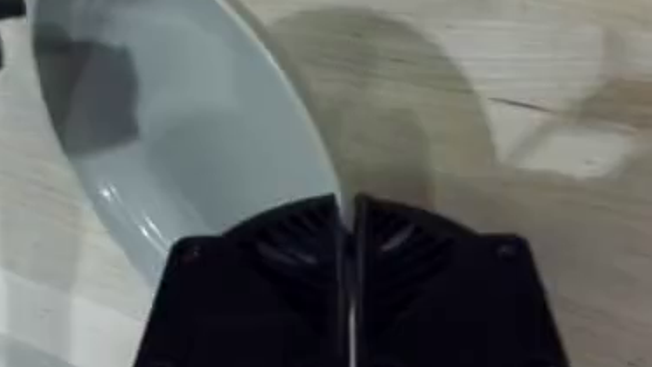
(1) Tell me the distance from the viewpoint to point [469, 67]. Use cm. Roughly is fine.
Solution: I'd say 34 cm.
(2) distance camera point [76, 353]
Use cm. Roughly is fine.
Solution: I'd say 45 cm.
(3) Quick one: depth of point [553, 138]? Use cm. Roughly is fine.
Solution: The camera is 32 cm from point [553, 138].
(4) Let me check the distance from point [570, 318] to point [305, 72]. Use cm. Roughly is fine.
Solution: Roughly 20 cm in a straight line.
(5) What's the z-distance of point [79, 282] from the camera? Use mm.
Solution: Approximately 444 mm.
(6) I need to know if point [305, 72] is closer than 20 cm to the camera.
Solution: No
